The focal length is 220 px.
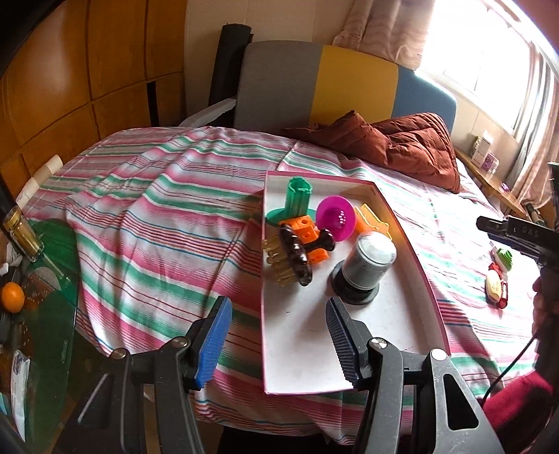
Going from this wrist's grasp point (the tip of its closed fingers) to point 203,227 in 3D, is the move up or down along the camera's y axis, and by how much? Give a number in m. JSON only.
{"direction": "up", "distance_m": 0.056}

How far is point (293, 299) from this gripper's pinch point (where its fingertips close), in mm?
87

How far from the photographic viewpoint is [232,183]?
1.145 feet

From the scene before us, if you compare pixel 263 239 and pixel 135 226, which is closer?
pixel 263 239

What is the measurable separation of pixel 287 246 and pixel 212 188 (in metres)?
0.210

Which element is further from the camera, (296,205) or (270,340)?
(296,205)

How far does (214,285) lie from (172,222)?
131mm

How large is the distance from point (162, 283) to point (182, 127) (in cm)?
56.0

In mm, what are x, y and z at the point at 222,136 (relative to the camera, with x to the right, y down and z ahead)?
(-138, -265, 472)

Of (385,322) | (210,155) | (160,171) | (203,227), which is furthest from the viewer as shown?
(210,155)

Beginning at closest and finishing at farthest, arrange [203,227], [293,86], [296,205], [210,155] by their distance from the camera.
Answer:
1. [296,205]
2. [203,227]
3. [210,155]
4. [293,86]

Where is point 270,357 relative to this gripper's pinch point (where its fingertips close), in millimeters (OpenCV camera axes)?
(-6, 67, 42)

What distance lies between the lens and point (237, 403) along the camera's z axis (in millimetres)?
146

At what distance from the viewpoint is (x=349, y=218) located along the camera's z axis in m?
0.247

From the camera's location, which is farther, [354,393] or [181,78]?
[181,78]

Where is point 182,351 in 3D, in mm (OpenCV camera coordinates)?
(-36, 40, 67)

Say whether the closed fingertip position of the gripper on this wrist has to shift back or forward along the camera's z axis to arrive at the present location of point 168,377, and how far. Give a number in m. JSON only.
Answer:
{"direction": "back", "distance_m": 0.078}

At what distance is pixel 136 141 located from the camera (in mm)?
485

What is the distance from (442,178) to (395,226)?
1.217ft

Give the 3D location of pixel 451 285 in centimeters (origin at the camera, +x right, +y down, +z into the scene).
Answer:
(26.9, 6.5, 24.6)

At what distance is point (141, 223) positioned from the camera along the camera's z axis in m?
0.269

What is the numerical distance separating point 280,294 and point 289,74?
100.8 cm

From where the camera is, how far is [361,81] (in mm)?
715

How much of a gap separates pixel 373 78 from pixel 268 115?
0.547 meters

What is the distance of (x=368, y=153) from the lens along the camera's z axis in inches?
17.24

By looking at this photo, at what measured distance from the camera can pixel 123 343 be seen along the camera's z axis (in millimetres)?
159

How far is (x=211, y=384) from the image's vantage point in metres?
0.152
